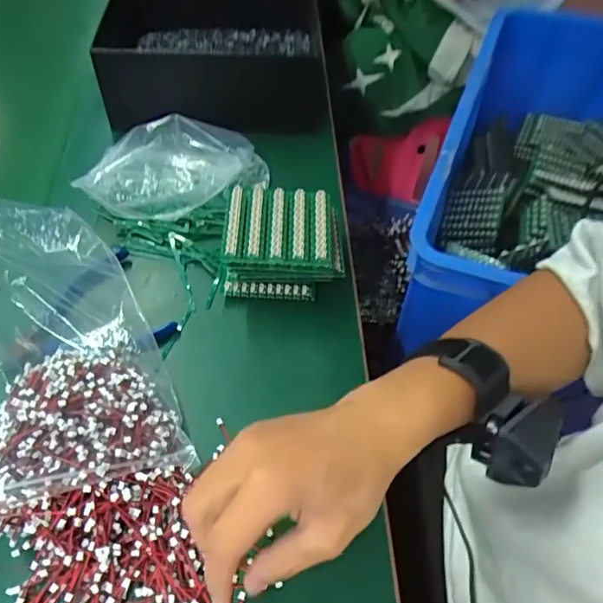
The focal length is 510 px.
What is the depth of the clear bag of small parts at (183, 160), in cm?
48.9
